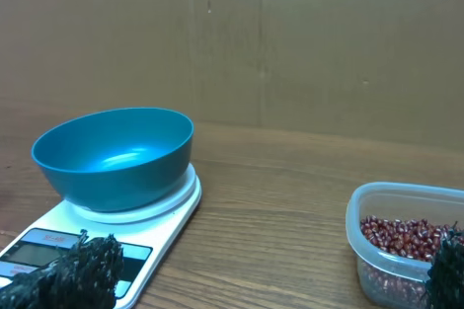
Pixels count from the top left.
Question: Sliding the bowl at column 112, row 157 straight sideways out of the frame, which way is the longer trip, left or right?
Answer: Right

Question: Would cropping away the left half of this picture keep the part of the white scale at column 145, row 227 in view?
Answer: No

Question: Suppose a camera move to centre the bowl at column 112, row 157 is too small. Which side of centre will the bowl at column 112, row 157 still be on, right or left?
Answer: Left

